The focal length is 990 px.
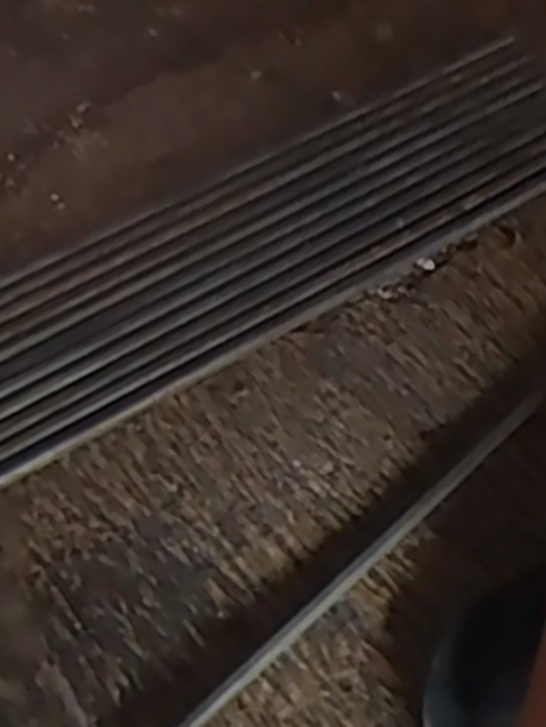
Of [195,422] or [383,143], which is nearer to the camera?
[195,422]

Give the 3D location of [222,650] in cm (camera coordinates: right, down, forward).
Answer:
(-2.5, 14.6, 50.2)

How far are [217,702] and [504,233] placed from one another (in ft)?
1.134

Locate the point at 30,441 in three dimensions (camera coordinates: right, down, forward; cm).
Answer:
(-13.3, 4.3, 56.0)

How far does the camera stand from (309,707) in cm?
48.3

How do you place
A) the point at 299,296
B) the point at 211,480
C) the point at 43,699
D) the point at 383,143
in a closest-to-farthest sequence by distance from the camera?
1. the point at 43,699
2. the point at 211,480
3. the point at 299,296
4. the point at 383,143

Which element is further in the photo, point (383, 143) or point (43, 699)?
point (383, 143)

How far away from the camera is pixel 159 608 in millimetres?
513

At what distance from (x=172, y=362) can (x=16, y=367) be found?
0.088m

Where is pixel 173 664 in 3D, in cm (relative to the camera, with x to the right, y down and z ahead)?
(-4.9, 15.1, 49.6)

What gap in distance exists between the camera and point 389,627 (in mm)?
503

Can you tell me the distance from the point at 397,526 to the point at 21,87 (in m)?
0.443

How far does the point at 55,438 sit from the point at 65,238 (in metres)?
0.139

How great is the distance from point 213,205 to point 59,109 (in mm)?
167

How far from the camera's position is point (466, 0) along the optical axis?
75.9 centimetres

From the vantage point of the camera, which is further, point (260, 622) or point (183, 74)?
point (183, 74)

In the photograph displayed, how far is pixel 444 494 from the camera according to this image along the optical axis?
533 millimetres

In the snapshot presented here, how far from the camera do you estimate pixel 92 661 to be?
500mm

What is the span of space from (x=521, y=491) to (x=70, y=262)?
304 mm

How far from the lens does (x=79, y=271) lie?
2.025 ft

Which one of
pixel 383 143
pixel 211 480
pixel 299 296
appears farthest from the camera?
pixel 383 143

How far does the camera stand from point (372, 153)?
66.2cm

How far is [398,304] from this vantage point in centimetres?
61.0
